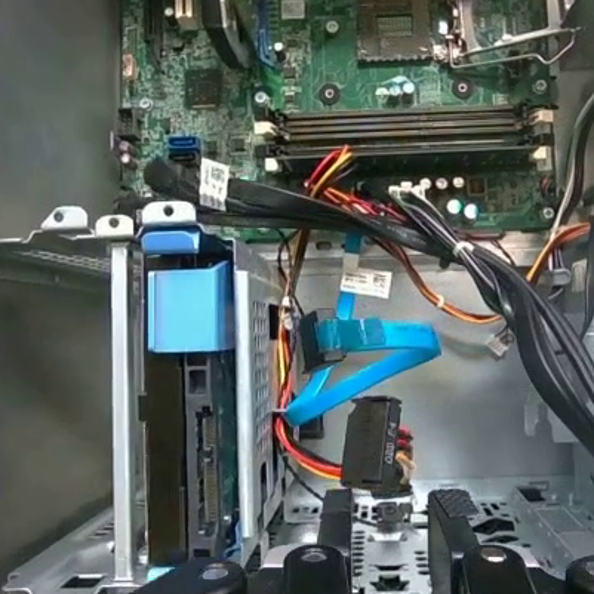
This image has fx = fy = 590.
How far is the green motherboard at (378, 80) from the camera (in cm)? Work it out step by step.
Physical size ≈ 24.3 cm
Endpoints: (123, 80), (551, 80)
Size in the image = 551 − 123 = 428 px
Distance from the camera = focal length × physical size / size in the image = 590 × 24.3 / 428 = 33.5 cm
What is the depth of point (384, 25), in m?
0.332
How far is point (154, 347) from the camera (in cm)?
18.6
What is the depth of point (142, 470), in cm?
19.2
